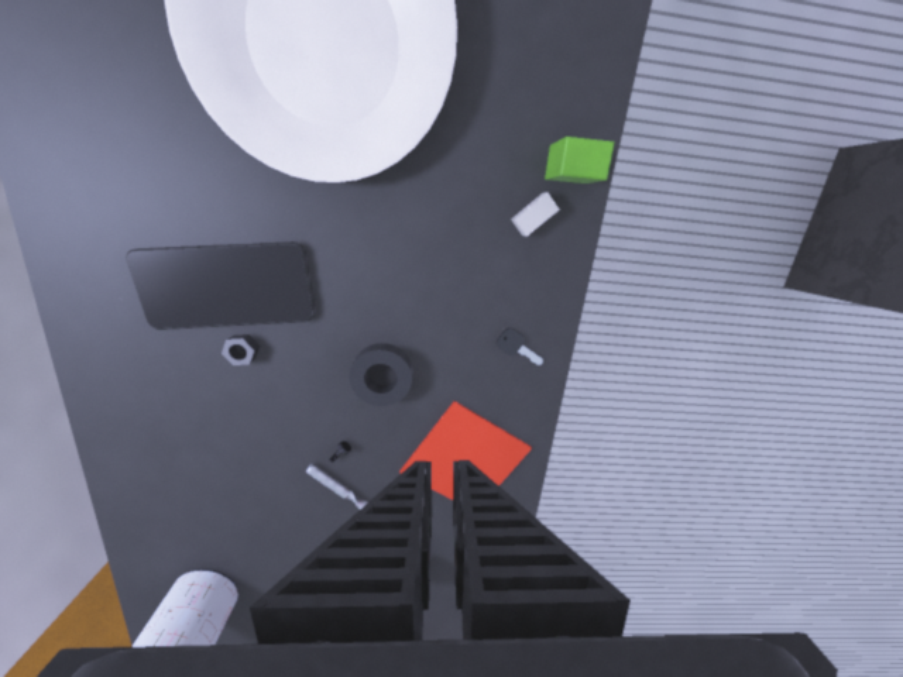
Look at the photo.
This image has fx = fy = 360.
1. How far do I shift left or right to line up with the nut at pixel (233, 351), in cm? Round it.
Left: 20 centimeters
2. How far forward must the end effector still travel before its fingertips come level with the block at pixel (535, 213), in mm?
242 millimeters
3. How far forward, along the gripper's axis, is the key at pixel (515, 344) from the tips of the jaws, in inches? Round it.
10 inches
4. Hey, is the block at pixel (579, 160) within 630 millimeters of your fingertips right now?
Yes
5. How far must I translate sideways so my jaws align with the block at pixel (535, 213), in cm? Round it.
Right: 8 centimeters
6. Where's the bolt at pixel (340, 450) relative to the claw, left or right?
Left
